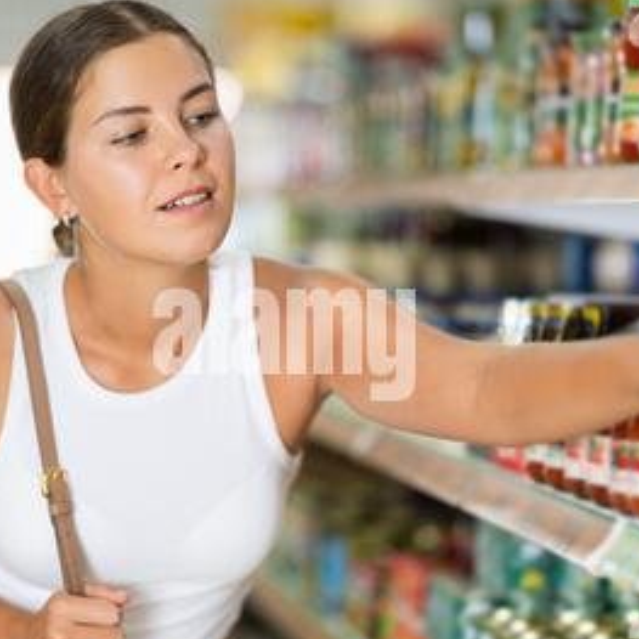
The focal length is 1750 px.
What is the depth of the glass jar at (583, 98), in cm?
219.1
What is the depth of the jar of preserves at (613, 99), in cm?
205.6
